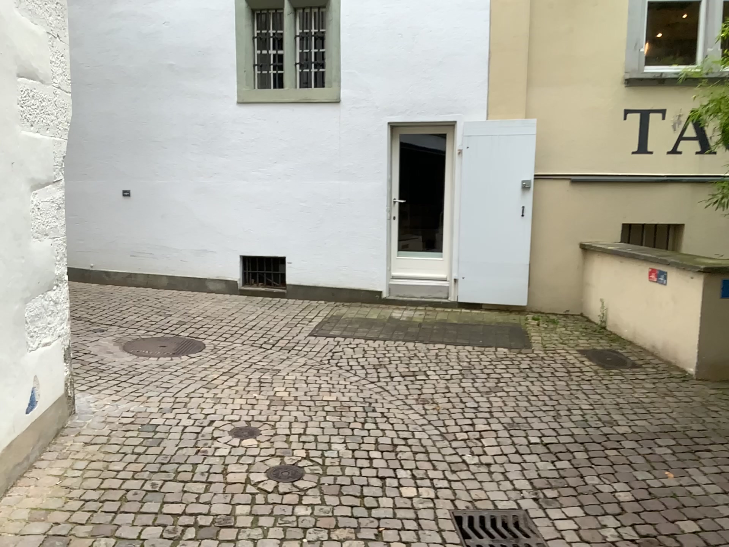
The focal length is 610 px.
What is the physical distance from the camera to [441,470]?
135 inches

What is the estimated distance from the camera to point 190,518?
2.80 meters

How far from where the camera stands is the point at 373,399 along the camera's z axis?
450 centimetres

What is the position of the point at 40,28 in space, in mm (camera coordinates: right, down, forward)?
(-1747, -1344, 3330)

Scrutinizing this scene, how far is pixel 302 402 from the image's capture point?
4.38 meters

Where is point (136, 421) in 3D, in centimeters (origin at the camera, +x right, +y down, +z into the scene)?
(-141, 94, 385)

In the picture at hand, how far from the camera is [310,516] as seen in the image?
288cm

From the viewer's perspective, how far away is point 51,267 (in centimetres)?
354

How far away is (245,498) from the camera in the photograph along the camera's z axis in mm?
3000

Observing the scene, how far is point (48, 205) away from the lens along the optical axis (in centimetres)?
343

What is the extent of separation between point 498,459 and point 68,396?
2.72 metres

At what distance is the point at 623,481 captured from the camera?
3297mm

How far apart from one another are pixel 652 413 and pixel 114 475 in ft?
11.5

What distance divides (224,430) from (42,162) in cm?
189

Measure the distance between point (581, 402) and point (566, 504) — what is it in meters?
1.53

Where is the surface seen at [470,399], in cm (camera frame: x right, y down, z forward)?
(83, 94, 455)
